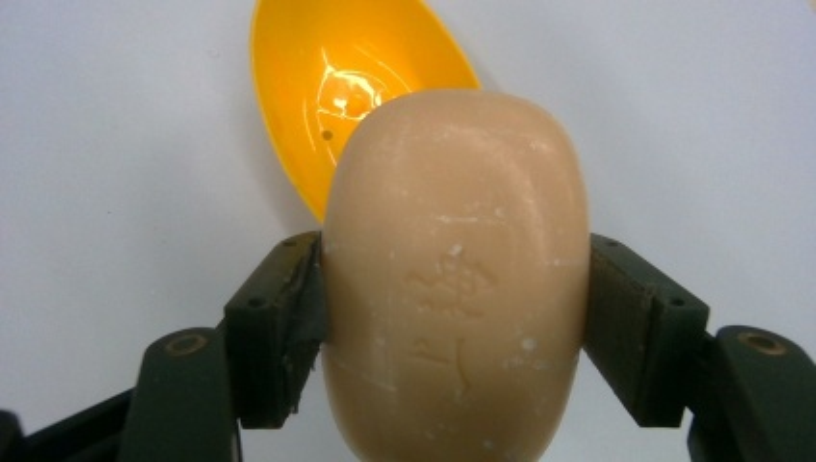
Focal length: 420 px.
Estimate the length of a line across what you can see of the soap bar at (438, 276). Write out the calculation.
True size ≈ 5.3 cm
Opposite edges: (324, 276), (587, 276)
Size in pixels = 587 − 324 = 263 px
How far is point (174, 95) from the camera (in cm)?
19.1
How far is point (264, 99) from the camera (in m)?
0.143
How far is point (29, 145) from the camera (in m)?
0.182
